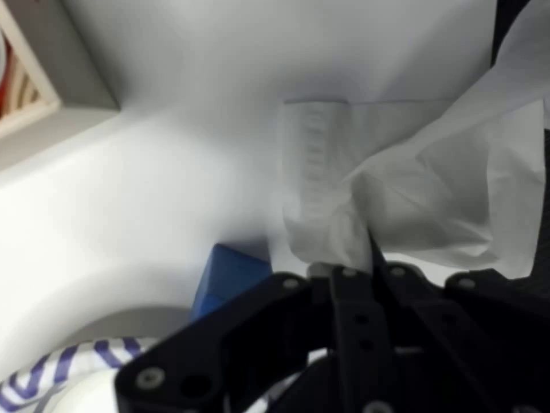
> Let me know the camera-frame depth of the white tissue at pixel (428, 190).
17.4 cm, roughly.
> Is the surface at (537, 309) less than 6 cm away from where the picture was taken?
No.
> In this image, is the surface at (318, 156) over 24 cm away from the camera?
No.
